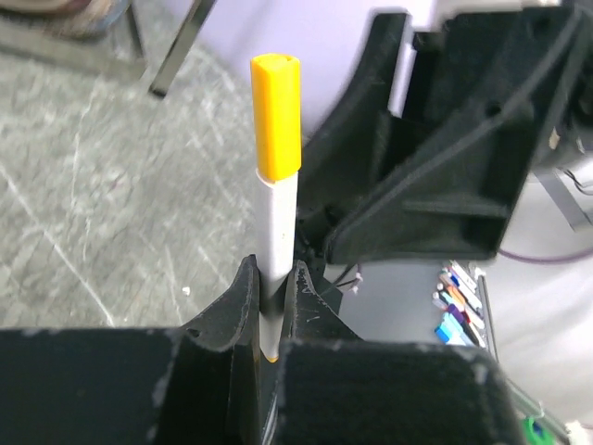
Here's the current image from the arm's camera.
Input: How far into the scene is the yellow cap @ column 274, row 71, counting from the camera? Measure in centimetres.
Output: 8.3
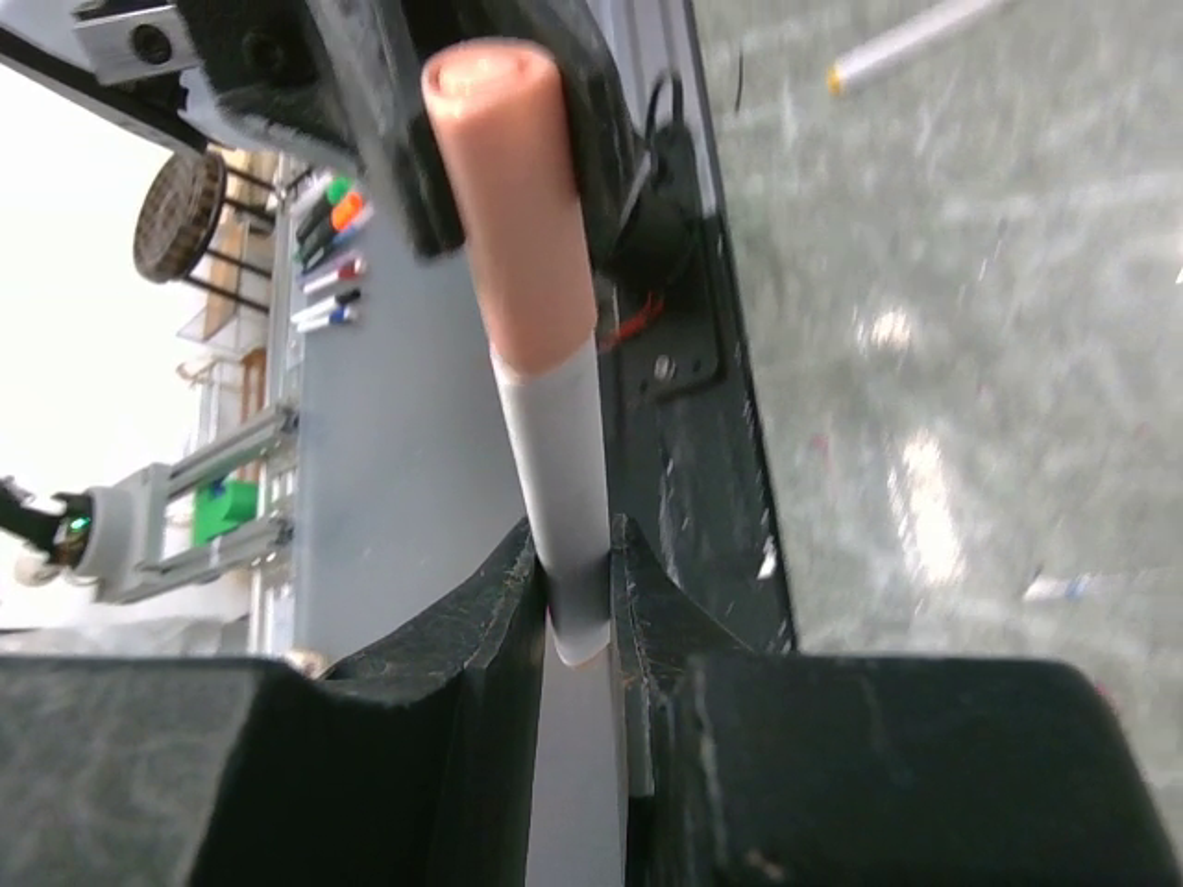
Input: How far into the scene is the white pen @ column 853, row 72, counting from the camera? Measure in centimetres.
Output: 42.8
